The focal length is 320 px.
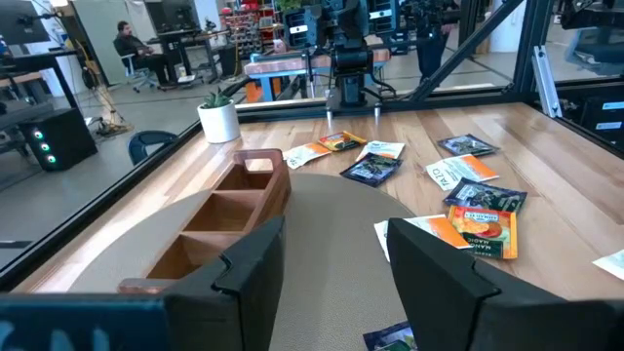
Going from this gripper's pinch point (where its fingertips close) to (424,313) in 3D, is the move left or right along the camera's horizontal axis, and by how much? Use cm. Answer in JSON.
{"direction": "right", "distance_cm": 1.8}

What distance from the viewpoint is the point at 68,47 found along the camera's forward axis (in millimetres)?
3785

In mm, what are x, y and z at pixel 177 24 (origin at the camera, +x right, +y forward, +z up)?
(-1974, 4549, 2224)

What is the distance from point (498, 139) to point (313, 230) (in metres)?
0.36

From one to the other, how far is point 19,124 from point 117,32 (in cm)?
208.7

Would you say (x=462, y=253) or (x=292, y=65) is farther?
(x=292, y=65)

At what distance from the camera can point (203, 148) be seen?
0.66m

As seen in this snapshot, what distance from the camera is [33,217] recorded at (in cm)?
238.8

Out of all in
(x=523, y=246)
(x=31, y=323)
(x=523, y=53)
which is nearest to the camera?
(x=31, y=323)

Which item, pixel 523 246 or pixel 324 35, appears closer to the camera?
pixel 523 246

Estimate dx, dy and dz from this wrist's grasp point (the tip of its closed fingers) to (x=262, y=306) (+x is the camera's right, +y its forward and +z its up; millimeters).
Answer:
(-22, -37, -11)

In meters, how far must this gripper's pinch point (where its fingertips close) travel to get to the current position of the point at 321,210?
0.29

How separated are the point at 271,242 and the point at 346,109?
0.69m

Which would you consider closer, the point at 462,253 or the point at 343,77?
the point at 462,253

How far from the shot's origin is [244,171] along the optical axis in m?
0.44

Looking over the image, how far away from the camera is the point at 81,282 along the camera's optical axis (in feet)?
1.11

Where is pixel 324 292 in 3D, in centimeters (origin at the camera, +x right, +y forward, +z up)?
(0.9, 28.5, -10.4)

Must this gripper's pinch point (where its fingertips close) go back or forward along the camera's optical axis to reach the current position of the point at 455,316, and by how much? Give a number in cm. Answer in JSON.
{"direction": "back", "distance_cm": 4.2}

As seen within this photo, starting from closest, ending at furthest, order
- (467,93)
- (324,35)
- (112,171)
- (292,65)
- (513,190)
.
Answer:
(513,190), (324,35), (467,93), (292,65), (112,171)

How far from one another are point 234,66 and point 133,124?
187.6cm

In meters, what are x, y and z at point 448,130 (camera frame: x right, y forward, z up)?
(0.252, 0.588, 0.089)

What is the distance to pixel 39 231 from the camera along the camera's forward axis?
2.21 meters

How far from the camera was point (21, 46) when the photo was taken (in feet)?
10.48

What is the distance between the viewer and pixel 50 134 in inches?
118.22

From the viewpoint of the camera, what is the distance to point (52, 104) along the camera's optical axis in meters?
3.30

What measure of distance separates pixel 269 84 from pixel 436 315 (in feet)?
6.05

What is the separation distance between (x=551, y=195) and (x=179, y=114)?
13.895 feet
